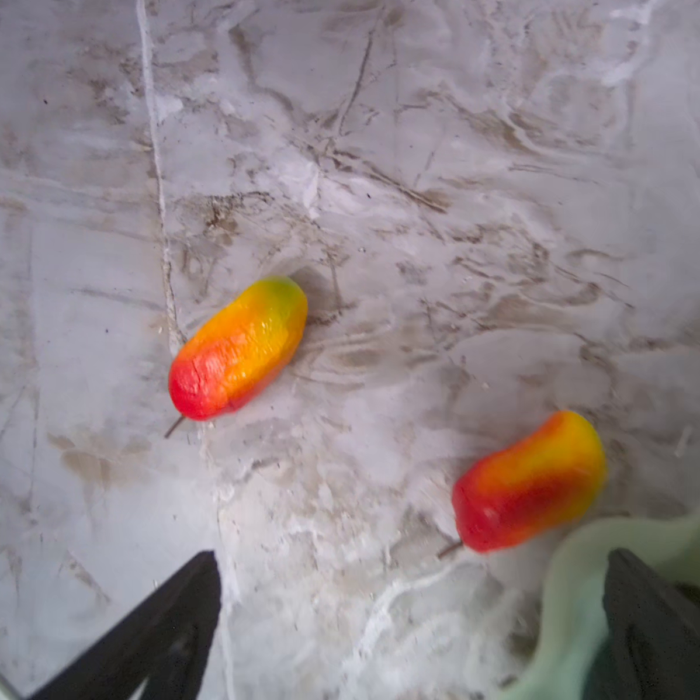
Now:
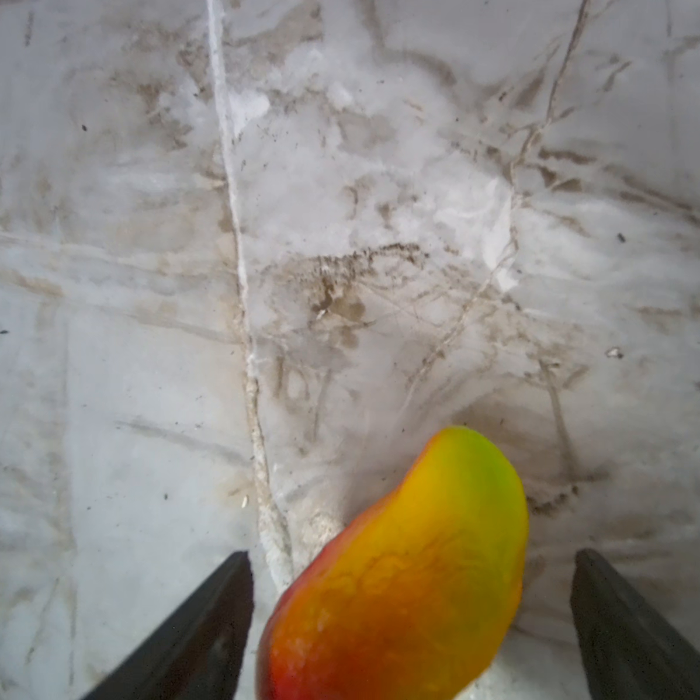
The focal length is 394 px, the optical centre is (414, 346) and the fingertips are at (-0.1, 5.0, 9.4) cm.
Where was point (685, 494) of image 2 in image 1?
[387, 311]
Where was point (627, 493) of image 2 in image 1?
[363, 313]
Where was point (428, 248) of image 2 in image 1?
[274, 195]
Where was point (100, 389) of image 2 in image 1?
[58, 269]
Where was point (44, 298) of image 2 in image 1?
[11, 211]
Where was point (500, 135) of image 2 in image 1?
[314, 140]
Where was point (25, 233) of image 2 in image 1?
out of view
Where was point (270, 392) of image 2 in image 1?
[178, 269]
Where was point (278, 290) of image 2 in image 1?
[185, 213]
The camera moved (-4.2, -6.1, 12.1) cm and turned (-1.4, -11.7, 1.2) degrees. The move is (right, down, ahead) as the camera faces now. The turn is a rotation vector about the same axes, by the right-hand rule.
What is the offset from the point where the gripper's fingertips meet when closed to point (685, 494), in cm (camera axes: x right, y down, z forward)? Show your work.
Match in image 1: (387, 311)
Lens distortion: small
With the camera's turn undone = (387, 311) rotated by (1.4, 11.7, -1.2) degrees = (467, 301)
Shift in x = 467 − 685 = -218 px
Pixels from centre = 467 − 414 = 53 px
Depth = (focal length × move right − pixels from centre × move ahead) / shift = (394 × (-4.2) − 53 × 12.1) / (-218) = (-1654.8 − 641.3) / (-218) = -2296.1 / (-218) = 10.5 cm
Right of the camera ≈ 7.2 cm
Down from the camera ≈ 3.7 cm
Offset = (right, down, depth) − fingertips = (7.2, 3.7, 10.5) − (-0.1, 5.0, 9.4) = (7.3, -1.3, 1.1) cm
Is that point where the fingertips would close? no
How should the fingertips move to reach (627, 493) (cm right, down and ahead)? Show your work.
Match in image 1: (363, 313)
Lens distortion: small
With the camera's turn undone = (363, 313) rotated by (1.4, 11.7, -1.2) degrees = (443, 304)
Shift in y = 304 − 493 = -189 px
Pixels from centre = 304 − 346 = -42 px
Depth = (focal length × move down − pixels from centre × move ahead) / shift = (394 × (-6.1) − (-42) × 12.1) / (-189) = (-2403.4 − (-508.2)) / (-189) = -1895.2 / (-189) = 10.0 cm
Right of the camera ≈ 5.4 cm
Down from the camera ≈ 3.5 cm
Offset = (right, down, depth) − fingertips = (5.4, 3.5, 10.0) − (-0.1, 5.0, 9.4) = (5.5, -1.5, 0.6) cm
Is that point where the fingertips would close? no
